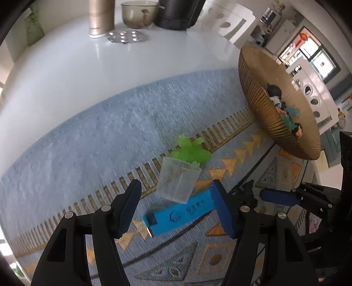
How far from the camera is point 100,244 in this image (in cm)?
4.3

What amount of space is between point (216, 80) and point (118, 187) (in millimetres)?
227

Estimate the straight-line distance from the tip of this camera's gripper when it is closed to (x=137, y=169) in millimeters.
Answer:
39

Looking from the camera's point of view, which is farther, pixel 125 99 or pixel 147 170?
pixel 125 99

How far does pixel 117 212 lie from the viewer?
2.69 inches

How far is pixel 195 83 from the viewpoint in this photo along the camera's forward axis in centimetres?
19.8

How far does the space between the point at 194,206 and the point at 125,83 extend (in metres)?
0.180

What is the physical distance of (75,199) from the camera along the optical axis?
108mm

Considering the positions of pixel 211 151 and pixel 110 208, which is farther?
pixel 211 151

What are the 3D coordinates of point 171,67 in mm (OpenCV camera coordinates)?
(-5, -136, 204)

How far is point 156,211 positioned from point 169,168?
4.7 centimetres

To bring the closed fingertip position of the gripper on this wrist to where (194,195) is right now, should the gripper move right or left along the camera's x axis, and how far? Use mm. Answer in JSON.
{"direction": "right", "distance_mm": 22}

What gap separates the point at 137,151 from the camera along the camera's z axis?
14.2 centimetres

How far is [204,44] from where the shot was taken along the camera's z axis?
0.276 m

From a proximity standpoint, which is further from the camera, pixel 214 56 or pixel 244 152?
pixel 214 56

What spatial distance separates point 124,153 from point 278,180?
24.3cm

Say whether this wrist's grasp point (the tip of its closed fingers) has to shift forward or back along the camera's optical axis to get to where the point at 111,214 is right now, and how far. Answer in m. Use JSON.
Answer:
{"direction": "back", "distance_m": 0.064}

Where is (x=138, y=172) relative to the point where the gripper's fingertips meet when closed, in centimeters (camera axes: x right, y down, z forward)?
(-3.7, -0.8, 0.4)

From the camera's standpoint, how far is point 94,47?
0.625 feet

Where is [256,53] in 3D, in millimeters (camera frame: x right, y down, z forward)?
(184, -210, 208)

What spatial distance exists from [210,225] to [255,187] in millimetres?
87

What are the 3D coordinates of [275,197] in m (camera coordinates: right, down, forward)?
(0.125, 0.063, 0.124)

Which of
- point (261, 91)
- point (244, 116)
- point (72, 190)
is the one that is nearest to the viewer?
point (72, 190)

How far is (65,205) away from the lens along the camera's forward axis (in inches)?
3.98

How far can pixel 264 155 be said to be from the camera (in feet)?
0.607

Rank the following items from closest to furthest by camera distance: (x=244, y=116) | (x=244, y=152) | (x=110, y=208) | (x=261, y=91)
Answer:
(x=110, y=208) < (x=261, y=91) < (x=244, y=152) < (x=244, y=116)

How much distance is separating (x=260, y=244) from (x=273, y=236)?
0.154 m
